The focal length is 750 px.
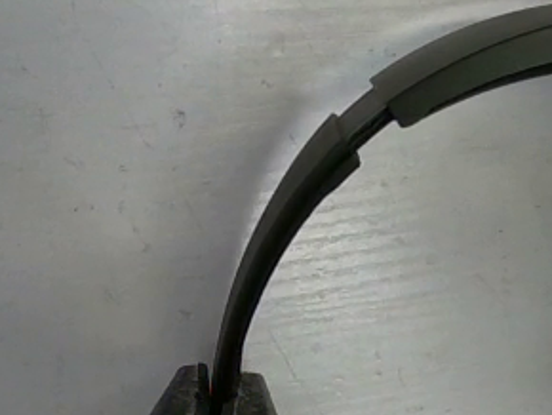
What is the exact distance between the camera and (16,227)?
13.9 cm

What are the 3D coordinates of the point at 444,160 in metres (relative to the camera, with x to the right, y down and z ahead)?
(0.034, -0.009, 0.153)

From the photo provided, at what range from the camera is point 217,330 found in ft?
0.497

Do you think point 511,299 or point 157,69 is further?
point 511,299

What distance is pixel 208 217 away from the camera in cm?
14.6

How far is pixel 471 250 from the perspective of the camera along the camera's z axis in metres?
0.159

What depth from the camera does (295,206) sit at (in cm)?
11.6

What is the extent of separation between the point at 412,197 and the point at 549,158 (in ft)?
0.099

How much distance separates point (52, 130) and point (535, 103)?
0.094 m

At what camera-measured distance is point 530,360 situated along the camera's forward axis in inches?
6.65

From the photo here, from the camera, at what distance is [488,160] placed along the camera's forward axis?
0.155 metres

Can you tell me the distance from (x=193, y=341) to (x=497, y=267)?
0.067 meters

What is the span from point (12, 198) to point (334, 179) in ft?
0.202

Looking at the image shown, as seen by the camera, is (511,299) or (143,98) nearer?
(143,98)

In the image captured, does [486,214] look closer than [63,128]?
No

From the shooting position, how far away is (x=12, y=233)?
0.456 feet

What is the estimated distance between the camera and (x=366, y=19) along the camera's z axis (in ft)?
0.472

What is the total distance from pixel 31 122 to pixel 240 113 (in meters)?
0.038

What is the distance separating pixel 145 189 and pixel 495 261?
0.076 meters

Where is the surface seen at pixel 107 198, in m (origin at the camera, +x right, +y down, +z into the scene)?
(-0.032, -0.001, 0.141)

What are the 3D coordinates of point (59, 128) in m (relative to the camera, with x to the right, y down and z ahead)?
(-0.039, -0.014, 0.137)
